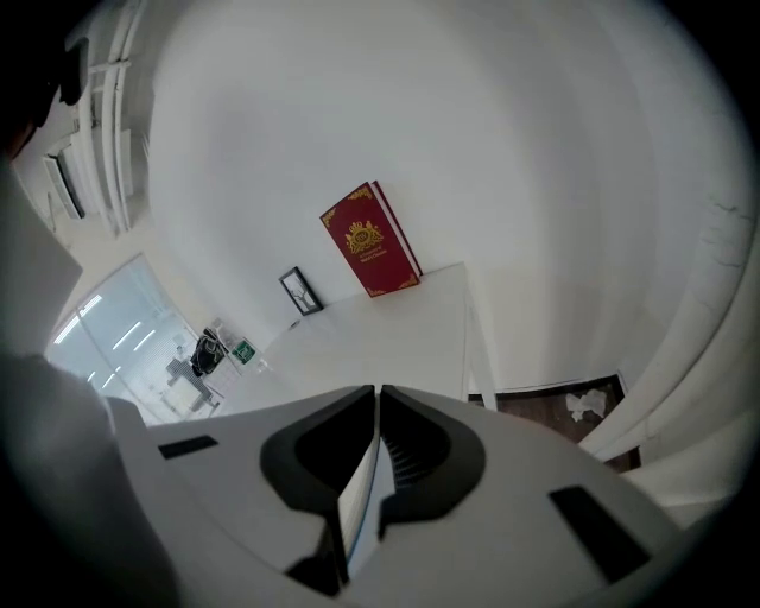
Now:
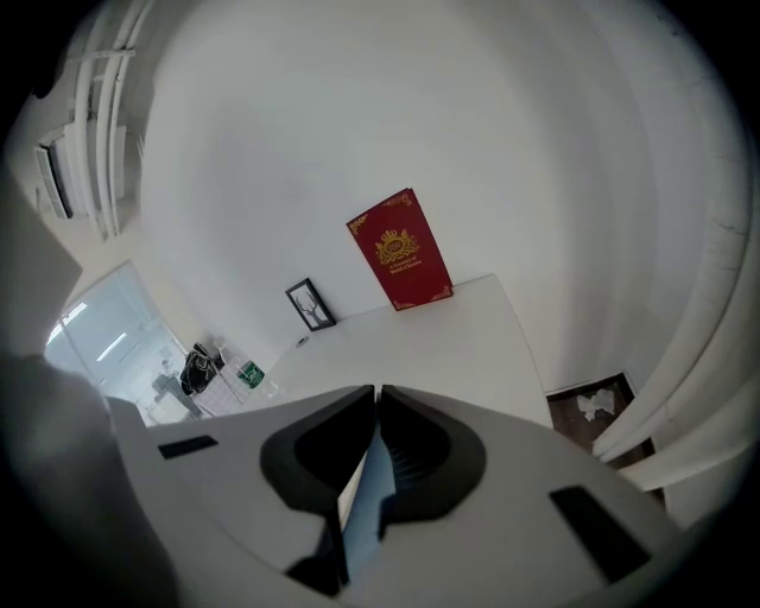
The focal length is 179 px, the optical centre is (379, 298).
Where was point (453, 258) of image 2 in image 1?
[420, 247]
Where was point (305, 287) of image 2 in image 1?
[295, 275]
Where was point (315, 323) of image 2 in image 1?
[305, 308]
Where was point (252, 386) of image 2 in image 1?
[244, 361]
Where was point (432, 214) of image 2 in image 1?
[397, 204]
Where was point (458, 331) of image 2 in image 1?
[411, 319]
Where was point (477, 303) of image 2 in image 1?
[437, 292]
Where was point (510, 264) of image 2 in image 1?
[479, 253]
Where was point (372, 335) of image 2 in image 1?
[345, 319]
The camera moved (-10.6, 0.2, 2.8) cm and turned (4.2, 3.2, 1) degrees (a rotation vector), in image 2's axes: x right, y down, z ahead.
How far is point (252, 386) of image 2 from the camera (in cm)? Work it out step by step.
Same point in image 1: (244, 361)
Lens distortion: too large to triangulate
Depth by eye: about 40.2 cm
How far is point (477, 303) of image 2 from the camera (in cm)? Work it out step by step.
Same point in image 1: (437, 292)
Lens distortion: too large to triangulate
Depth by eye: about 35.5 cm
